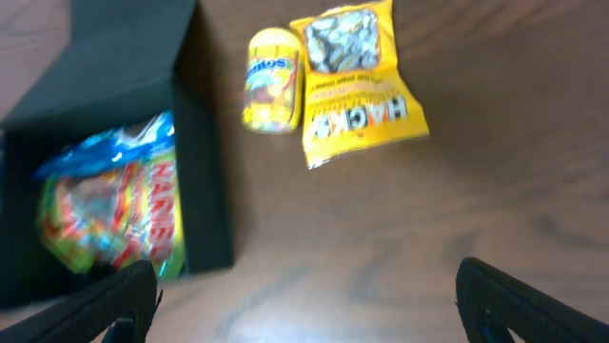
[request] How far back from the lens is the spot at pixel 51,287 (cm)? Answer in JSON.
[reply] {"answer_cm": 32.0}
[request] How far back from the lens is the spot at pixel 540,143 (cm)? Answer in JSON.
[reply] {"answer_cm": 27.7}
[request] How far back from the lens is the spot at pixel 425,137 (cm)? Answer in JSON.
[reply] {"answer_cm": 30.0}
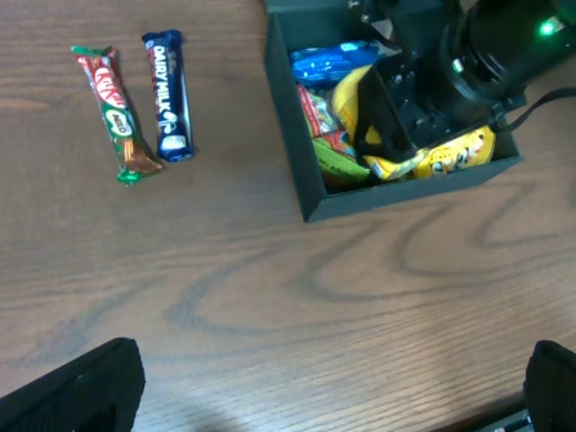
[request] How far back from the lens is the spot at pixel 40,105 (cm)? Answer in JSON.
[reply] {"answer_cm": 41.0}
[request] How far back from the lens is the spot at pixel 535,121 (cm)? Answer in JSON.
[reply] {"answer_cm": 47.2}
[request] How far back from the lens is the spot at pixel 142,325 (cm)? Answer in JSON.
[reply] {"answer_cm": 37.0}
